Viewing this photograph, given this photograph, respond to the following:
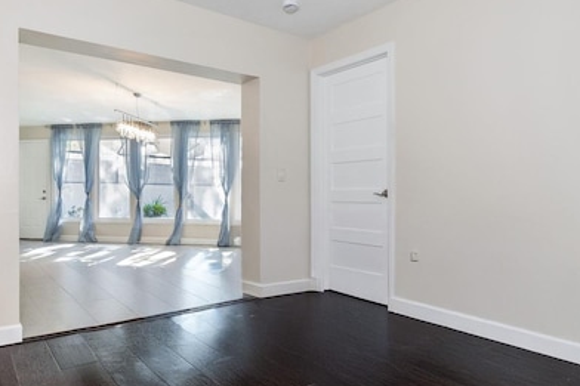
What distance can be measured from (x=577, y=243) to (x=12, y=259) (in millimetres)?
3302

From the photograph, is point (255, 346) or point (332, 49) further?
point (332, 49)

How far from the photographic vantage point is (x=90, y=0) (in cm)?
275

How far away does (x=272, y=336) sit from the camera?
8.63 feet

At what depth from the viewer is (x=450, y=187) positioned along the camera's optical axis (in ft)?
9.41

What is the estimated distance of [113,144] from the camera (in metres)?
8.22

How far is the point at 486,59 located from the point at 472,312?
1669 millimetres

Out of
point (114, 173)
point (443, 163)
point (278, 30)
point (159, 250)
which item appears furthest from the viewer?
point (114, 173)

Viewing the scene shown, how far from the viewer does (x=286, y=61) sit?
3.82m

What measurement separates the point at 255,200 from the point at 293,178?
1.46 ft

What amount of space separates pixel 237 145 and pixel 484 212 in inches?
223

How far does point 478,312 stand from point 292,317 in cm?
128

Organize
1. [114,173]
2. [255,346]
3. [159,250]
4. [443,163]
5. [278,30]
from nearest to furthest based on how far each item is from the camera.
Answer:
1. [255,346]
2. [443,163]
3. [278,30]
4. [159,250]
5. [114,173]

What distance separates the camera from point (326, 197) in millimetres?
3902

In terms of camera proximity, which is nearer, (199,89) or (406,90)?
(406,90)

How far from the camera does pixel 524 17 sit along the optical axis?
2487 mm

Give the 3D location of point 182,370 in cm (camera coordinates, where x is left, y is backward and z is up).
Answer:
(56, -210, -92)

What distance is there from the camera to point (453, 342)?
2584mm

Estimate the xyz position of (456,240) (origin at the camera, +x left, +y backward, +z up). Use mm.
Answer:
(-1145, -2831, -325)

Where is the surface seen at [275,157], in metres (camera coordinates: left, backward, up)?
(0.13, -3.74, 0.33)

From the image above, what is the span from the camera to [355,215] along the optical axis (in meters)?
3.65

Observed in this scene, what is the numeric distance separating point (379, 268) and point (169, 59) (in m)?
2.41

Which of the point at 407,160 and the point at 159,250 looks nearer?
the point at 407,160
